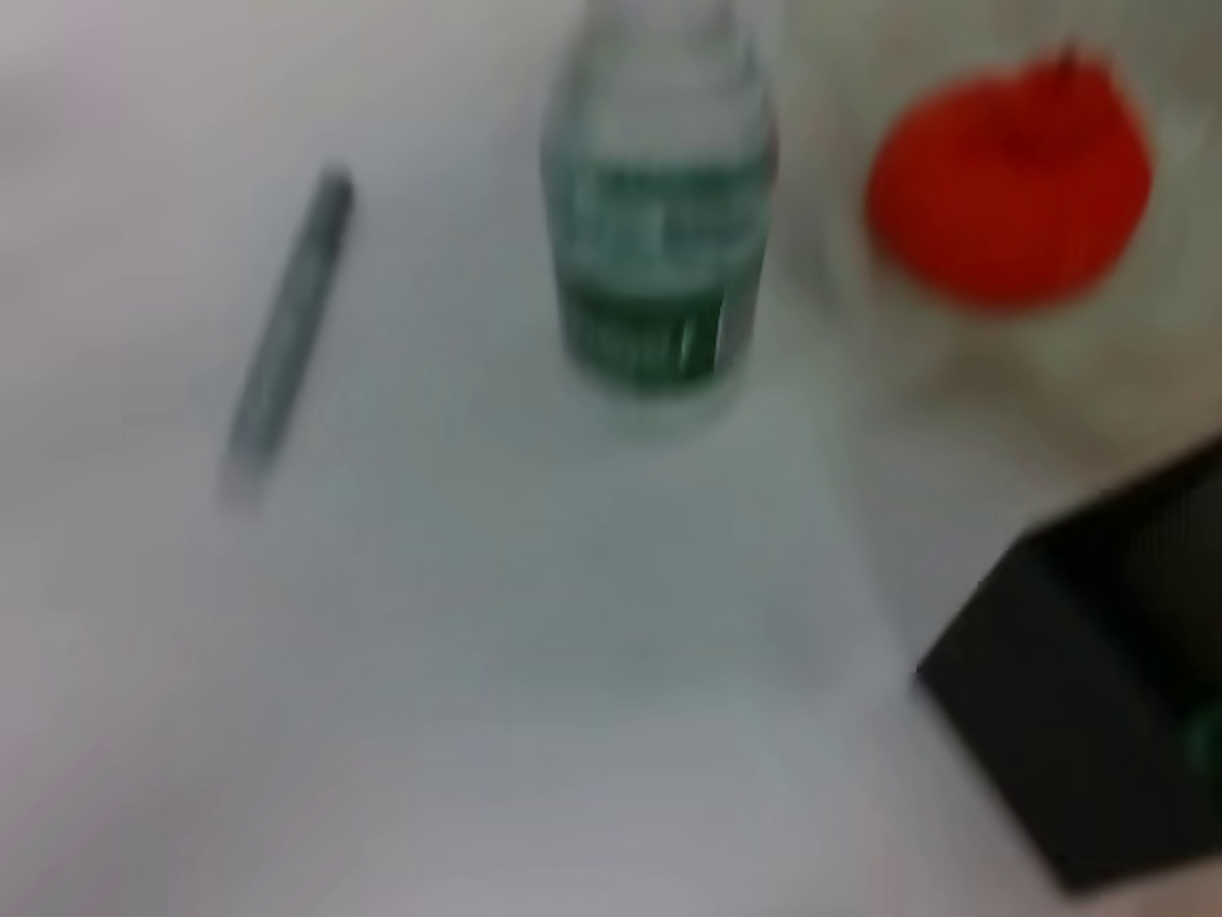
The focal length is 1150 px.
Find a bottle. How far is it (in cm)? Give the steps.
Location: (659, 134)
Edge pixels: (547, 197), (768, 197)
Size in the image = 768 - 547 = 221 px
Physical size ≈ 5.4 cm
Depth = focal length * physical size / size in the image = 1150 * 5.4 / 221 = 28.1 cm
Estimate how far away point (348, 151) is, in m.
0.422
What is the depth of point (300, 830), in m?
0.313
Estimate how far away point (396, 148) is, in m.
0.423
